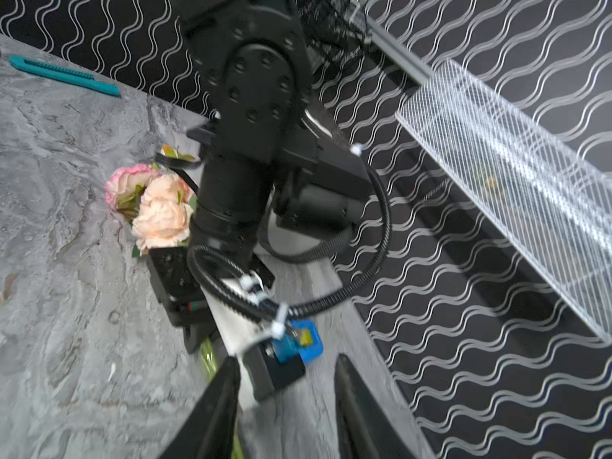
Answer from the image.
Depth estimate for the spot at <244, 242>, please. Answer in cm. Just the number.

20.3

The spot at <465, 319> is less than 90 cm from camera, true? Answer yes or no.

yes

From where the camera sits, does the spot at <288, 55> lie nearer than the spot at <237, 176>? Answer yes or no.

yes

